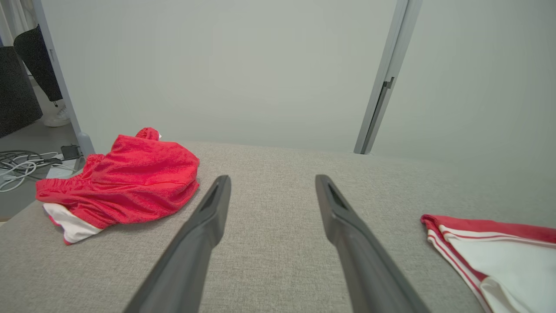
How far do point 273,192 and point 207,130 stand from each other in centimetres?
49.9

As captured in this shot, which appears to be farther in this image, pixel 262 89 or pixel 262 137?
pixel 262 137

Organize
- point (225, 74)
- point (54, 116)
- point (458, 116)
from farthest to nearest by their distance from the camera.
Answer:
point (54, 116) > point (458, 116) > point (225, 74)

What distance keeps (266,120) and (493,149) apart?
840 mm

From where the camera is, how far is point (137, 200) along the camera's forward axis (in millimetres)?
218

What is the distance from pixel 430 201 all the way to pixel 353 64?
1.537 feet

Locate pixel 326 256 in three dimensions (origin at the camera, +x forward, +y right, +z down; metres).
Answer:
(0.216, 0.050, 0.091)

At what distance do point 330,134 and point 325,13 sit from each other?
0.35 metres

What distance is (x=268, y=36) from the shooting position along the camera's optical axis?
1.902 feet

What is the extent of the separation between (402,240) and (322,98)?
52.0 cm

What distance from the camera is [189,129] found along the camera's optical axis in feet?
2.33

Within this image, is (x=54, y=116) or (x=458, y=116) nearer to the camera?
(x=458, y=116)

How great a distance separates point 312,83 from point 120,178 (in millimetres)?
567

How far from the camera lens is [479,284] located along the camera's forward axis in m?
0.20

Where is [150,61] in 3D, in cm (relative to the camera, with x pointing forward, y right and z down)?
(60.4, -37.2, -30.8)

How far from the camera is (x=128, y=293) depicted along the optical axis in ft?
0.57

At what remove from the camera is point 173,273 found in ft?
0.20

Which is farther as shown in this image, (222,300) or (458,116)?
(458,116)

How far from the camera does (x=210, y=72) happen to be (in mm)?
623

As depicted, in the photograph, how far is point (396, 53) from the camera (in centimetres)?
61.3

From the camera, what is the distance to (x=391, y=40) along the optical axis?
591 millimetres

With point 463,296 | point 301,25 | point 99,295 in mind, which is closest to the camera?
point 99,295

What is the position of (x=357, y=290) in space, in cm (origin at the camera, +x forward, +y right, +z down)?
(6.1, 2.3, 3.6)
